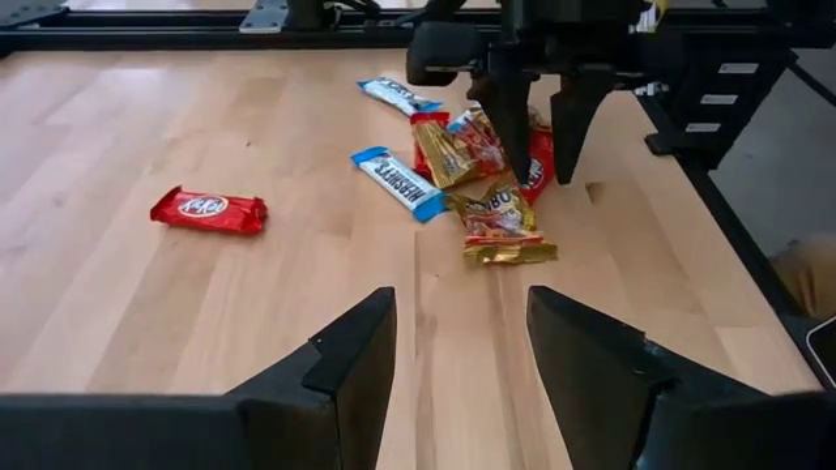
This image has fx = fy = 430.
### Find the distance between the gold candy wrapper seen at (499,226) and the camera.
30.2 centimeters

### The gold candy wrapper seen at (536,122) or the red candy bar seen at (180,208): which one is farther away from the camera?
the gold candy wrapper

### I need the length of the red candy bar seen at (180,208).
8.2 centimeters

